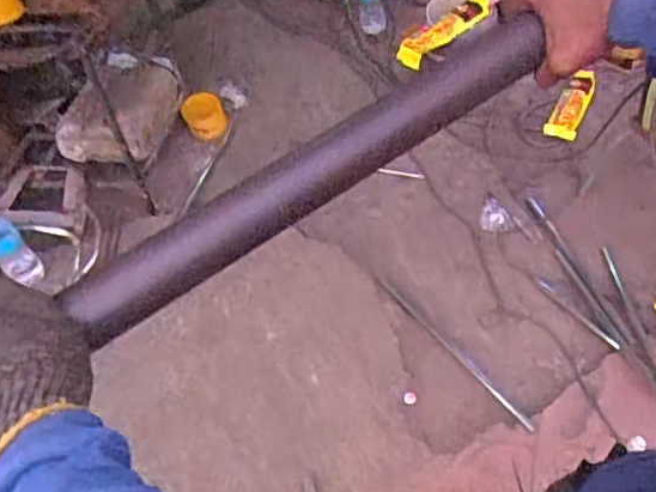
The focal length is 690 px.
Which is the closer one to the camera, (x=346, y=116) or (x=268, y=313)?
(x=268, y=313)

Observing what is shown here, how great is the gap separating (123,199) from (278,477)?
88.9 cm

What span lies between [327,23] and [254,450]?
4.802ft

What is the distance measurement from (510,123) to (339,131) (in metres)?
0.590

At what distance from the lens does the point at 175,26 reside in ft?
7.243

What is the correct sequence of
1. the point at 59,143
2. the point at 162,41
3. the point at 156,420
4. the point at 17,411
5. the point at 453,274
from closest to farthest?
the point at 17,411 < the point at 156,420 < the point at 453,274 < the point at 59,143 < the point at 162,41

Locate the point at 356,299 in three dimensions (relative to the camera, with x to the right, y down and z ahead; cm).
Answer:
(7.0, 12.7, 164.6)

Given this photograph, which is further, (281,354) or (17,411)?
(281,354)

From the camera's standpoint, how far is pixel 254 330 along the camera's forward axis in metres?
1.613

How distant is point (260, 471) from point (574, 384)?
662 mm

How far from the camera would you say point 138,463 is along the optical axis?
138.9 centimetres

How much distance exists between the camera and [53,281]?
6.098 feet

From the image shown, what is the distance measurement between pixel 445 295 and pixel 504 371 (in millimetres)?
252

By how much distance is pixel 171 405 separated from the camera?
5.006ft

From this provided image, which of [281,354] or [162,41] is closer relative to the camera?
[281,354]

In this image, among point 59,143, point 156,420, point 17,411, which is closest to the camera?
point 17,411

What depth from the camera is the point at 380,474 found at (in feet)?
4.510

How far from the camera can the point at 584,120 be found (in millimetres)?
1836

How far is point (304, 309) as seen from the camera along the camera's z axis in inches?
65.00

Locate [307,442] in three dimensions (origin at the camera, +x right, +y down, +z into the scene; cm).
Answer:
(-3.8, 39.7, 142.9)

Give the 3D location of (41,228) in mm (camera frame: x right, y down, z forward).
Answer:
(-677, -44, 1773)

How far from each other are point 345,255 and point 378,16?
1062 millimetres

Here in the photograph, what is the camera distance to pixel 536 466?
1.349 m
